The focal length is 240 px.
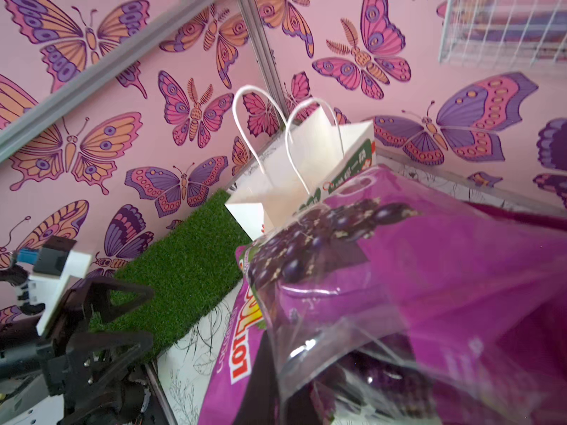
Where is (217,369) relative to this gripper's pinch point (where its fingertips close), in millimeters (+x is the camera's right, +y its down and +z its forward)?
(-22, 11, 2)

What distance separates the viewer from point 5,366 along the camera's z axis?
0.235 meters

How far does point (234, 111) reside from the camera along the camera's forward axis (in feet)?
2.253

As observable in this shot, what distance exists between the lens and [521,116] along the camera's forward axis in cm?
41.0

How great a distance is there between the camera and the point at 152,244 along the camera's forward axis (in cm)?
67.8

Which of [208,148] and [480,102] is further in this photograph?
[208,148]

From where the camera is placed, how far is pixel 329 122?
397 millimetres

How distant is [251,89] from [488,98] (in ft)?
1.882

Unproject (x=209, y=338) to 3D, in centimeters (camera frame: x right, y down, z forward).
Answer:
(-15.9, 25.2, 51.1)

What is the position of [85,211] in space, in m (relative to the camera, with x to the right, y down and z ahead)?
(-0.468, -0.002, 0.547)

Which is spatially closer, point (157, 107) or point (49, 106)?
point (49, 106)

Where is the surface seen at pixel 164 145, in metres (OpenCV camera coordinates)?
(-0.313, -0.166, 0.610)

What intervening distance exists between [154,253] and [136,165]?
230 millimetres

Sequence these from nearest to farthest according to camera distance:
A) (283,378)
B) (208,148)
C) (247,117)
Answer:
(283,378), (208,148), (247,117)

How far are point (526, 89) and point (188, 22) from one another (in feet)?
2.150

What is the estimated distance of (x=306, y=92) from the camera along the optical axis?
713 millimetres

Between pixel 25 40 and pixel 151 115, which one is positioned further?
pixel 151 115

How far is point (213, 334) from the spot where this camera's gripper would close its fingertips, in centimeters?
48.4

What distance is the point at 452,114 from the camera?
1.567 ft

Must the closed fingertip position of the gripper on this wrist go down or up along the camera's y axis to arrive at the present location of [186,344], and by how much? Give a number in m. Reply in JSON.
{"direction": "down", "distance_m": 0.220}

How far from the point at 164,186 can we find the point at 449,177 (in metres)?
0.713

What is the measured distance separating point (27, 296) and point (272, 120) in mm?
753

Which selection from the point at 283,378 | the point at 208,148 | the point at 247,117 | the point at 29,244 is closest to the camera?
the point at 283,378

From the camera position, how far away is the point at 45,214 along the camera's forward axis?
0.495 meters

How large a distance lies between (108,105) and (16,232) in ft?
1.025

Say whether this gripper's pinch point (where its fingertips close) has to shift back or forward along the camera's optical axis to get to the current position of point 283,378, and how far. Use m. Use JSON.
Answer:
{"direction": "back", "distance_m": 0.025}

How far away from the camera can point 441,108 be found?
485 mm
